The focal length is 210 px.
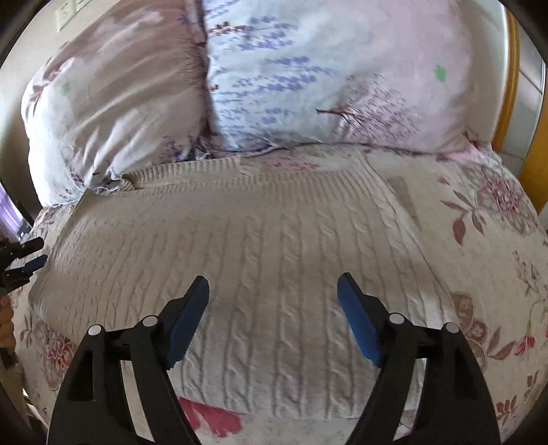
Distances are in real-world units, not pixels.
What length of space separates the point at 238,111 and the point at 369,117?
157 millimetres

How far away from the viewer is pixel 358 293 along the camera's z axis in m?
0.089

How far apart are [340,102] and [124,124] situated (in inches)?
10.71

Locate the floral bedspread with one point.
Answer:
(486, 240)

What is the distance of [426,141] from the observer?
8.45 inches

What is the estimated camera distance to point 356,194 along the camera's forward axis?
7.00 inches

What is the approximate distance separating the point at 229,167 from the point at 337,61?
17.3 centimetres

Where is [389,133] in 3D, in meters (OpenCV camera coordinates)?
(0.145, -0.112, 0.221)

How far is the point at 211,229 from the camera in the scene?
6.47 inches

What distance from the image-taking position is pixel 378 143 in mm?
241

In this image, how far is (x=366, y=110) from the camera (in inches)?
8.10

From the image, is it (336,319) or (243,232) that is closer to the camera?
(336,319)

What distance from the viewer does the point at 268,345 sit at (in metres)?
0.100

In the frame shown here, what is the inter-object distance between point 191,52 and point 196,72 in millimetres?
32

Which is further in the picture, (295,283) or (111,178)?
(111,178)

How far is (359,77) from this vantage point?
176 millimetres

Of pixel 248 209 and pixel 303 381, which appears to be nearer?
pixel 303 381

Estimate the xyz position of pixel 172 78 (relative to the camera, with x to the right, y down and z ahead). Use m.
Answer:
(-0.129, -0.184, 0.200)
